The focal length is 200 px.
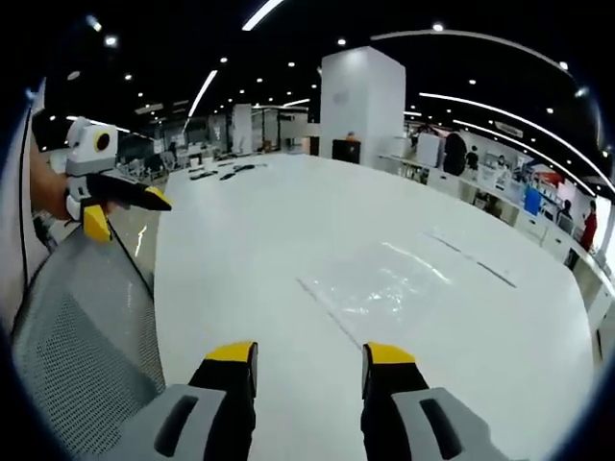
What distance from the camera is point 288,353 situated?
195 mm

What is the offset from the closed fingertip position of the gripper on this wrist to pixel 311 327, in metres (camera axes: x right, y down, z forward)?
(-0.007, 0.042, 0.099)

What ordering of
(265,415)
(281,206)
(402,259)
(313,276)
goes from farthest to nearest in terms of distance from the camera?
1. (281,206)
2. (402,259)
3. (313,276)
4. (265,415)

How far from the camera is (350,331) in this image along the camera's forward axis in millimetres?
222

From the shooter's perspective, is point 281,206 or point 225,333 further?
point 281,206

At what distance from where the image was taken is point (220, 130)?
207.32 inches

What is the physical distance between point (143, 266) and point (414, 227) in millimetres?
613

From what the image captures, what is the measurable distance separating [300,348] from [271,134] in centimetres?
681.8

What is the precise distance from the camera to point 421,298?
265 mm

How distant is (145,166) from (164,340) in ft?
21.189

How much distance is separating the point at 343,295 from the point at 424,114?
22.942 ft

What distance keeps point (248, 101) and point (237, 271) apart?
6897 millimetres

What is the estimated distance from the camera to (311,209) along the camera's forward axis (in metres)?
0.535

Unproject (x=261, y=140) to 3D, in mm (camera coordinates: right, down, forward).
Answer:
(-1505, -3375, 5802)

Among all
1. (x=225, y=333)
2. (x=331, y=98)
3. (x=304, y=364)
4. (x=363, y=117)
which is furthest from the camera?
(x=331, y=98)

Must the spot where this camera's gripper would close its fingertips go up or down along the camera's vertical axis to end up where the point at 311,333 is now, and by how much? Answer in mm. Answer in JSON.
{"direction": "down", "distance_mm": 47}

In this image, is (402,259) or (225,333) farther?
(402,259)

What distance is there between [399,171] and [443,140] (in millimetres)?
948

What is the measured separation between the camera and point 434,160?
6.925 ft

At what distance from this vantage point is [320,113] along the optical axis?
299.0 cm

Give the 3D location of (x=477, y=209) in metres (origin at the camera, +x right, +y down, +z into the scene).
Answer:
(0.790, -0.167, 0.698)

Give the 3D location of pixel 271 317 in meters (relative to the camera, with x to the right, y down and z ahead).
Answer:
(-0.046, 0.089, 0.237)

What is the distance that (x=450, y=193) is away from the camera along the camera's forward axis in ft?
6.484

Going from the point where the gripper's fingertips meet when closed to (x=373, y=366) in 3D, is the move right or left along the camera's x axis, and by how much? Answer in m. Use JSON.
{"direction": "right", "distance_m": 0.017}

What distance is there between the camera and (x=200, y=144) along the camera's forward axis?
4545 mm

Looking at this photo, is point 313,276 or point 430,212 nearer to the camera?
point 313,276

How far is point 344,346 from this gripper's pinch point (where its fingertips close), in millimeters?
100
